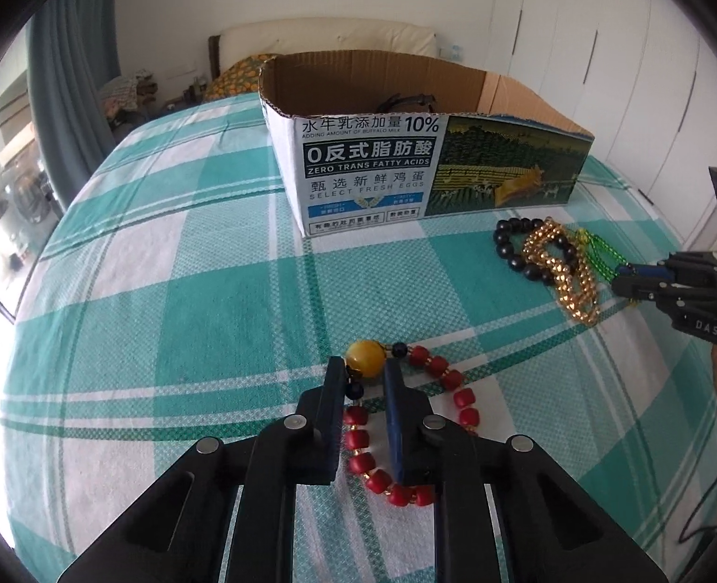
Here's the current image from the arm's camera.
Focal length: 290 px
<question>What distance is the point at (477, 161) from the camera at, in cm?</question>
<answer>16.9 cm</answer>
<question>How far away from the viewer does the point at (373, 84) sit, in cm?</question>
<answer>27.1 cm</answer>
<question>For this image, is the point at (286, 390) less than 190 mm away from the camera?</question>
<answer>yes</answer>
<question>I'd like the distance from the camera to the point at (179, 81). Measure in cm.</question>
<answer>144.8 cm</answer>
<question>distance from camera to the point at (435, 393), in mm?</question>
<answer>123 mm</answer>
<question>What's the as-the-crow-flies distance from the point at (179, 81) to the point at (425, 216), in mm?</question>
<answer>2451 mm</answer>
